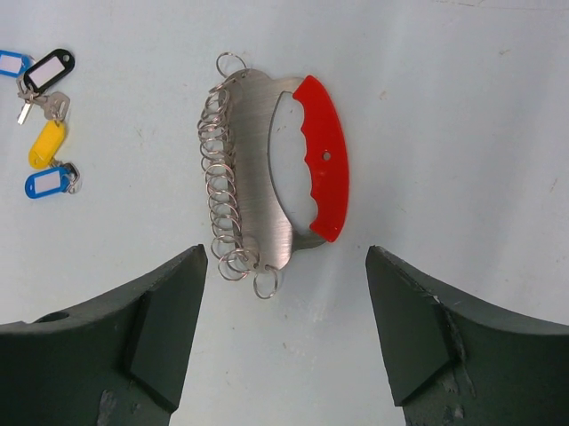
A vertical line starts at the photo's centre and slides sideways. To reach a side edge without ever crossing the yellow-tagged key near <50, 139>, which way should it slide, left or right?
Right.
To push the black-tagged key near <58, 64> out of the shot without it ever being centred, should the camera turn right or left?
Right.
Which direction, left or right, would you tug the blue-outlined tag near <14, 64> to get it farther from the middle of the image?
Left.
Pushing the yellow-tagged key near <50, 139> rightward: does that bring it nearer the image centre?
Yes.
